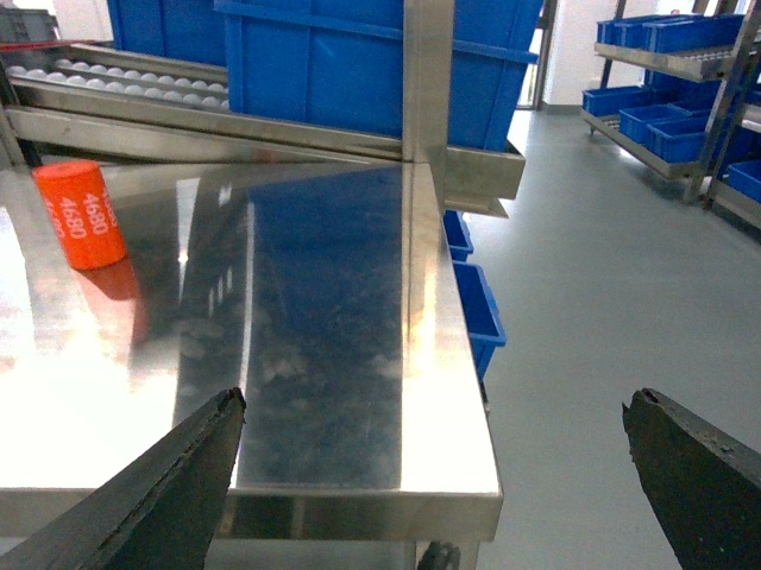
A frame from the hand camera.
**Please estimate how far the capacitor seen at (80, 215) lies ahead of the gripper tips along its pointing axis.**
0.293 m.

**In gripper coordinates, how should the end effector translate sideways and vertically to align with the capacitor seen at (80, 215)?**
Left 0.270 m, then down 0.070 m.

